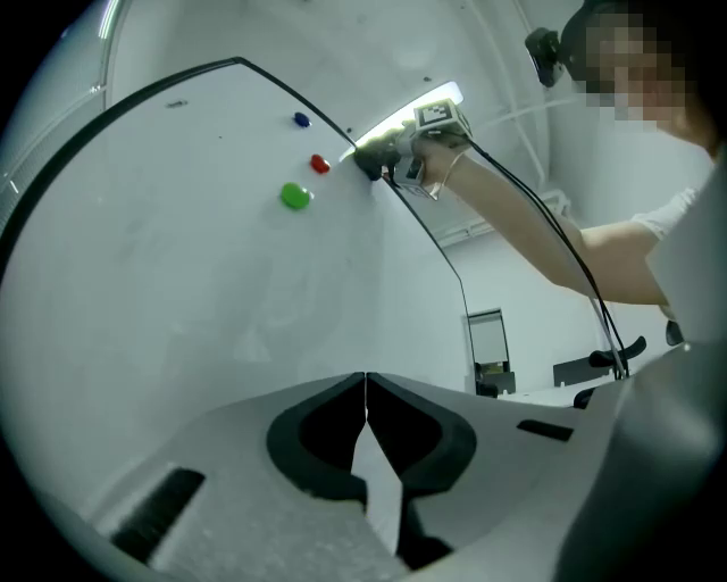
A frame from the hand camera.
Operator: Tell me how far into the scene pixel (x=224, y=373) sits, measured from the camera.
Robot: Around 7.7cm.
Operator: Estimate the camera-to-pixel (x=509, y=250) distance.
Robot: It's about 183.4cm away.
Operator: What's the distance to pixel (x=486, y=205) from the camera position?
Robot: 21.0cm.
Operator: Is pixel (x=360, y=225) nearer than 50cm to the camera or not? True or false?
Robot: true
